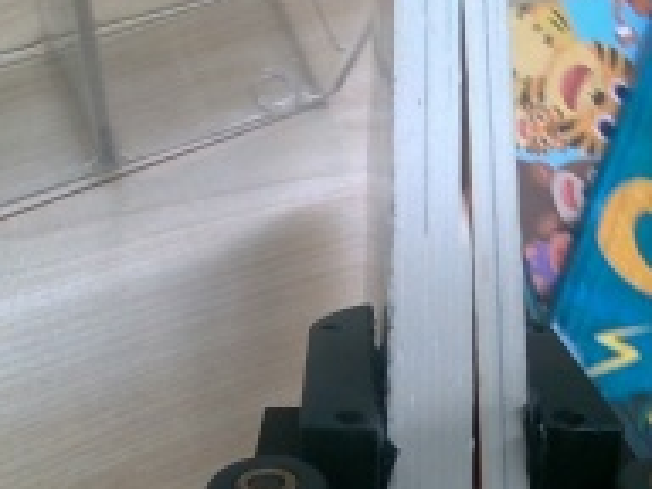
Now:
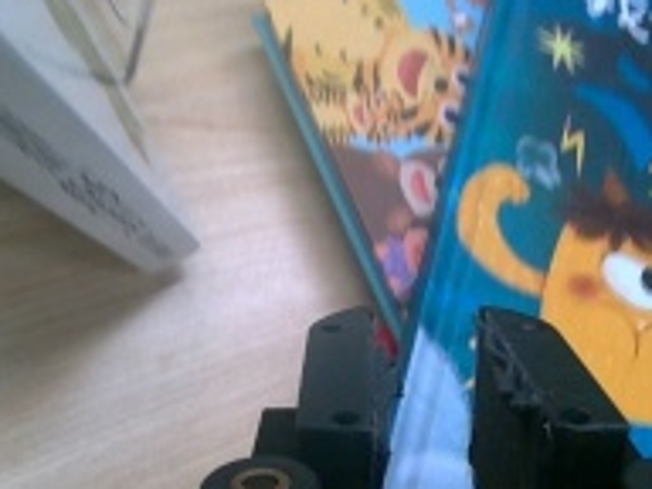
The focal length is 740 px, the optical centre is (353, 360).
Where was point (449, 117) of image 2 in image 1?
[604, 128]
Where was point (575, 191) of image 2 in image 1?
out of view
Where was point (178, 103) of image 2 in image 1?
[369, 109]
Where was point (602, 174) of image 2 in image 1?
out of view
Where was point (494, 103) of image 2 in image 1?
[645, 118]
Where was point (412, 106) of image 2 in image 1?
[570, 119]
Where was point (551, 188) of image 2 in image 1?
out of view
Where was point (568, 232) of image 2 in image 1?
out of view
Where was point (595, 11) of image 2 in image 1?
out of view
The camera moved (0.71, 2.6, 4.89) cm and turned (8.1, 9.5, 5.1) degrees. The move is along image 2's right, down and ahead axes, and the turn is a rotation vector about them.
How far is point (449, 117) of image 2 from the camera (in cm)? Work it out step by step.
Same point in image 1: (604, 128)
Lens distortion: small
With the camera's turn undone = (604, 128) rotated by (-8.1, -9.5, -5.1) degrees = (452, 231)
Parallax in y = 231 - 117 = 114 px
Pixels from centre = 231 - 360 = -129 px
Depth = (focal length * move down - pixels from centre * move ahead) / parallax = (740 * 2.6 - (-129) * 4.89) / 114 = (1924 - (-630.81)) / 114 = 2554.81 / 114 = 22.4 cm
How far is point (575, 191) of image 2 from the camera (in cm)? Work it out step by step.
Same point in image 1: out of view, so can't triangulate
Depth: about 22.6 cm
